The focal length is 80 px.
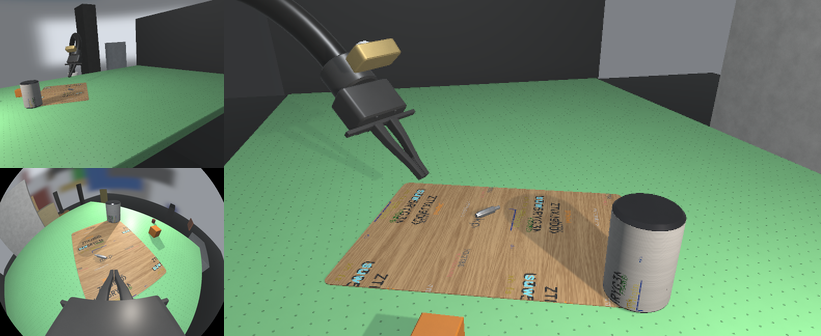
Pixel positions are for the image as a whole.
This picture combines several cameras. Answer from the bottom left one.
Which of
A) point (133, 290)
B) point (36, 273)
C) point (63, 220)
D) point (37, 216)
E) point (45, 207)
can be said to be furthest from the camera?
point (45, 207)

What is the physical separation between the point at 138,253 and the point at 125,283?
0.118 m

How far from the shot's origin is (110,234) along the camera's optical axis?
12.97 inches

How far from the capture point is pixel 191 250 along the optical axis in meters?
0.250

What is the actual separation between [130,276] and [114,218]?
282 millimetres

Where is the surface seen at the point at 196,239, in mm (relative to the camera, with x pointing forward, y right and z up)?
(912, 1874, 286)

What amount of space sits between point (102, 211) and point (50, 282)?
524 millimetres

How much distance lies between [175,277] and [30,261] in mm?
721

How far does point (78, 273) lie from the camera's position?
22.6cm

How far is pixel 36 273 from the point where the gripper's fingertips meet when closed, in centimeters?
37.3

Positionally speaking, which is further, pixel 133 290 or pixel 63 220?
pixel 63 220

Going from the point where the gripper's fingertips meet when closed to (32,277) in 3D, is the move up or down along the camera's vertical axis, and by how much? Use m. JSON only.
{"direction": "down", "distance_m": 0.080}

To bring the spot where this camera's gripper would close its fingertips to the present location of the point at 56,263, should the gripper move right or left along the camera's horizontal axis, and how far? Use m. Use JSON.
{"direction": "left", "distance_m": 0.235}

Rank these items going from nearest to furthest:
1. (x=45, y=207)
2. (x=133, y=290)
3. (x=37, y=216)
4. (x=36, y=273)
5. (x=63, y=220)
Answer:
(x=133, y=290) < (x=36, y=273) < (x=63, y=220) < (x=37, y=216) < (x=45, y=207)

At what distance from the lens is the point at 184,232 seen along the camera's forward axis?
1.572 meters

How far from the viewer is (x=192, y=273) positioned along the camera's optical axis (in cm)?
18.4

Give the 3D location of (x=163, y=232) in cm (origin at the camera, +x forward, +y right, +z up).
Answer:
(33.2, 27.1, 10.3)

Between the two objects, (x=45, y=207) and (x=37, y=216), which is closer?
(x=37, y=216)

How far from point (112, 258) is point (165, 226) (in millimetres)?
386

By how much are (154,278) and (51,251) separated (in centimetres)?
44.8

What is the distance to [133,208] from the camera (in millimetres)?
2396

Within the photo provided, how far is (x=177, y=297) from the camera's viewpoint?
14.9cm

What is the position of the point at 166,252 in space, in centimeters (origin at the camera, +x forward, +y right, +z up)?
(25.8, 22.5, -0.1)

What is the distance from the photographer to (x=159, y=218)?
78.35 inches

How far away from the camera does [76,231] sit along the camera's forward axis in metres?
0.368

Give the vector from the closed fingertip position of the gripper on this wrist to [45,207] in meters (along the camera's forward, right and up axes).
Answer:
(0.661, -1.194, 0.838)
